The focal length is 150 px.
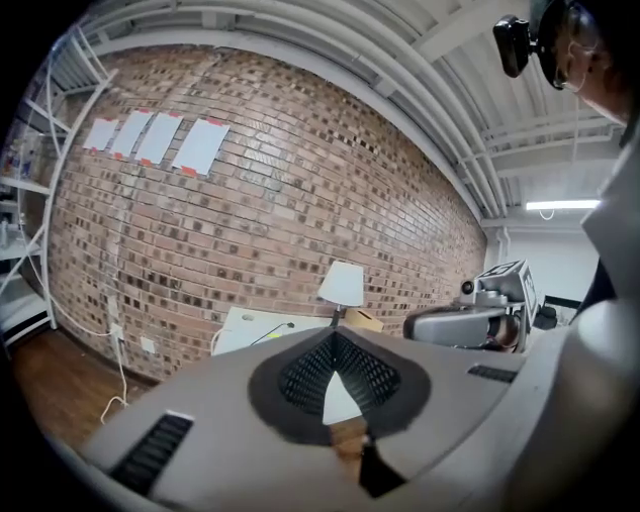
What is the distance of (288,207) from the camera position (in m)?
0.760

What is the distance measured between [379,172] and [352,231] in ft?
1.639

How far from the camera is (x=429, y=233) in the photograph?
121.5 cm

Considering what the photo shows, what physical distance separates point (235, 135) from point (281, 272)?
2.506 ft

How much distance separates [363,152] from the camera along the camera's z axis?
0.885m

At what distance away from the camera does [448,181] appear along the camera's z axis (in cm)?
133.2

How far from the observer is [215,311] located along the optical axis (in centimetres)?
67.5

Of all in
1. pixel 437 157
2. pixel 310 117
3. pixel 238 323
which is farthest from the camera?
pixel 437 157

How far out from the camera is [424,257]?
3.968 feet

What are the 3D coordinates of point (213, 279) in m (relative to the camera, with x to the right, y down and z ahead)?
(-0.517, 0.115, 0.663)

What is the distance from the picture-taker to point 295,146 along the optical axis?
0.730 meters

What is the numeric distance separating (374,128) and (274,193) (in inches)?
36.38

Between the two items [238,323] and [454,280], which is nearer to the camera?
[238,323]

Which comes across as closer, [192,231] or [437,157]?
[192,231]

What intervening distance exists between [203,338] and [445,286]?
222.2 cm

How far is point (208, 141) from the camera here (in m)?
0.566

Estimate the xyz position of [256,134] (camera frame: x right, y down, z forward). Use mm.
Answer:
(-347, -637, 647)

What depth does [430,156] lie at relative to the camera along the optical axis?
116.3 centimetres

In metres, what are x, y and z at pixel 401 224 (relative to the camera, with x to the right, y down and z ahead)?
(0.629, -0.241, 1.066)

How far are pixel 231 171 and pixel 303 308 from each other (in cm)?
82.1

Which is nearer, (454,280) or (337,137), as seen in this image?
(337,137)

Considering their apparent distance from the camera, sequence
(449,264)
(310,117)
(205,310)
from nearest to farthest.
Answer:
1. (205,310)
2. (310,117)
3. (449,264)

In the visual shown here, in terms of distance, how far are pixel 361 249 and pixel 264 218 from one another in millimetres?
604
